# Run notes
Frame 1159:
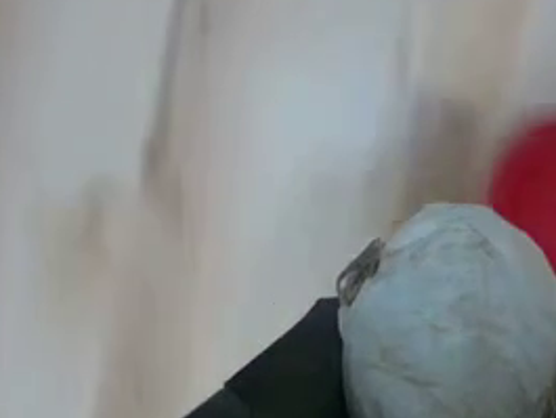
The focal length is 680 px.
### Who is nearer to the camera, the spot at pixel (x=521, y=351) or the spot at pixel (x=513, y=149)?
The spot at pixel (x=521, y=351).

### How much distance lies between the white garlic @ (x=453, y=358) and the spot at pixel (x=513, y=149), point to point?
7.3 inches.

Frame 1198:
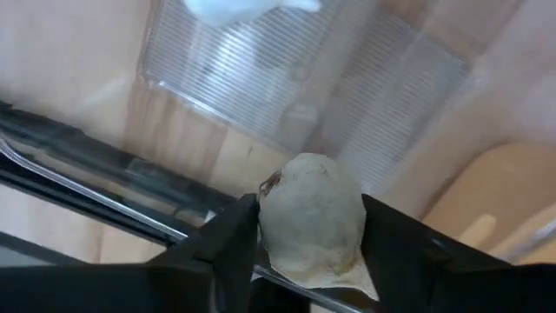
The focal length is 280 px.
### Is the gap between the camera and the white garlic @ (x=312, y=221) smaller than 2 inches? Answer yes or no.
No.

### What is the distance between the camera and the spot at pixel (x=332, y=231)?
3.4 inches.

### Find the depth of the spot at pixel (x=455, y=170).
8.5 inches.

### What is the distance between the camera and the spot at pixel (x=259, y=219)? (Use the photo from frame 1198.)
3.8 inches.

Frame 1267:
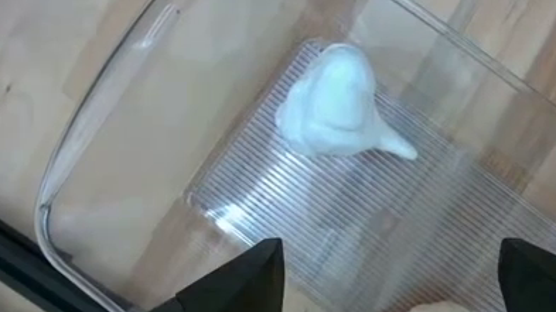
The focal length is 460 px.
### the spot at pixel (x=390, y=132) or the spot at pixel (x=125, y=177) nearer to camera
The spot at pixel (x=390, y=132).

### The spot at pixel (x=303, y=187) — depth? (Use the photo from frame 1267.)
10.5 inches.

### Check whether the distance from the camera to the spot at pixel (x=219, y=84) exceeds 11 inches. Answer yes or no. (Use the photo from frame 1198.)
No.

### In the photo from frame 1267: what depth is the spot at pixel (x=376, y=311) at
10.1 inches.

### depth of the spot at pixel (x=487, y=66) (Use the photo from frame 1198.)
7.0 inches.

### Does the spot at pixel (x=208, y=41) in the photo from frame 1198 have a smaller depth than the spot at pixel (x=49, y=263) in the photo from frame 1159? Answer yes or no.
Yes.

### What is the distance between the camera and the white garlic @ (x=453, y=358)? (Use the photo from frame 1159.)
3.2 inches.

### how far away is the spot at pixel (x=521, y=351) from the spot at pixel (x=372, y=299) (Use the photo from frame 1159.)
0.8 inches.

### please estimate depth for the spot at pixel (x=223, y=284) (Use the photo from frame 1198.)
2.6 inches.

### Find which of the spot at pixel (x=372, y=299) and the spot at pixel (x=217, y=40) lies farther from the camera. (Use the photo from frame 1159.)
The spot at pixel (x=217, y=40).

